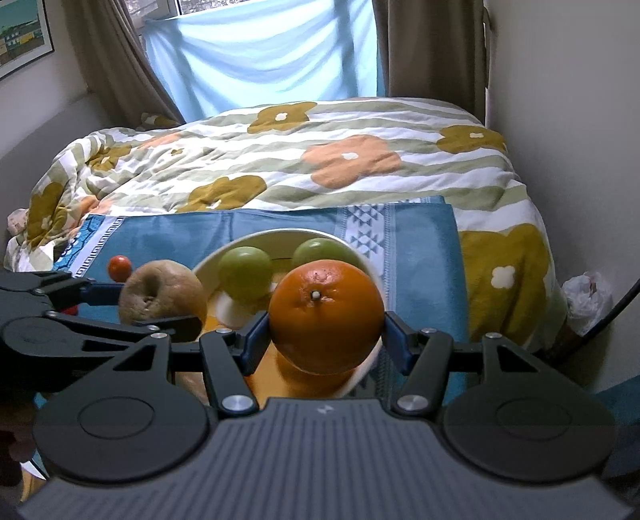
<question>Tell me the distance from the viewpoint to point (537,367).</question>
<answer>About 6.2 centimeters</answer>
<question>Tell me the distance from the viewpoint to point (191,51).</question>
<answer>About 129.2 centimeters</answer>
<question>Tell me the distance from the viewpoint to point (157,129).</question>
<answer>About 148.9 centimeters</answer>
<question>Tell me the distance from the viewpoint to point (211,153).</question>
<answer>About 103.6 centimeters</answer>
<question>Tell me the distance from the viewpoint to point (488,309).</question>
<answer>About 45.0 centimeters</answer>
<question>Tell me the distance from the viewpoint to point (297,310).</question>
<answer>About 12.0 centimeters</answer>
